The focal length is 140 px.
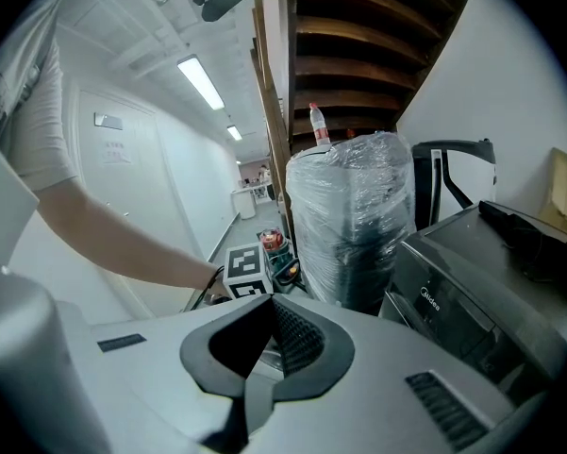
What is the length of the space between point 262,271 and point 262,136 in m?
4.602

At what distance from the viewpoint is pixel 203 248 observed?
5.591 feet

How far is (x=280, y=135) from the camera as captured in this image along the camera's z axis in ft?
3.737

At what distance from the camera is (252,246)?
237 millimetres

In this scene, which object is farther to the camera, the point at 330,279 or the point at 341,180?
the point at 330,279

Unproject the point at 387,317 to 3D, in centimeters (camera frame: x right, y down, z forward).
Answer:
(24.5, 21.4, 26.2)

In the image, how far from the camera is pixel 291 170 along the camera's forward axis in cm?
76.4

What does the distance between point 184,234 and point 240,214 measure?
2.387 m

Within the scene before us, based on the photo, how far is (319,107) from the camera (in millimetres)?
887

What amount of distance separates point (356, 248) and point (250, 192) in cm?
323.8

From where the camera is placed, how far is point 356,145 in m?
0.425

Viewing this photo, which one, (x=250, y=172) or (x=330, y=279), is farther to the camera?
(x=250, y=172)

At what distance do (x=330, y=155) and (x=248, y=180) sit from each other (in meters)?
4.090

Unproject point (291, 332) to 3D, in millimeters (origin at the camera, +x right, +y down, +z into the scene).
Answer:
(5, 70, 82)

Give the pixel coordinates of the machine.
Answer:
(467,311)

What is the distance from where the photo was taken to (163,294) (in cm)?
88.5

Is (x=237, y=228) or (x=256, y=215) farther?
(x=256, y=215)

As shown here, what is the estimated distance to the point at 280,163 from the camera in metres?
1.239
